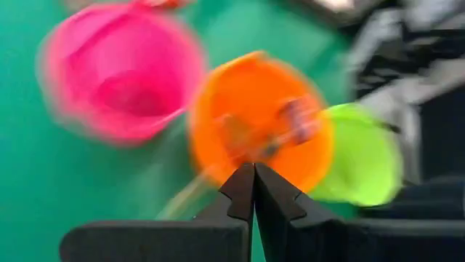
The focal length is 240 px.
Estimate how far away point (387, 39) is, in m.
0.618
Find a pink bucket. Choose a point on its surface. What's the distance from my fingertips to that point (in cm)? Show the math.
Where the fingertips would meet: pixel (255, 174), depth ≈ 11.0 cm
Pink bucket: pixel (123, 62), depth ≈ 33.3 cm
Forward = object depth - fingertip depth = 33.3 - 11.0 = 22.3 cm
Right of the fingertips ≈ -16.7 cm
Down from the fingertips ≈ -11.9 cm
Distance = √(forward² + right² + down²) = √(22.3² + (-16.7)² + (-11.9)²) = 30.3 cm
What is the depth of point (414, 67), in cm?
67.3
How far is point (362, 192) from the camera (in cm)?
34.5
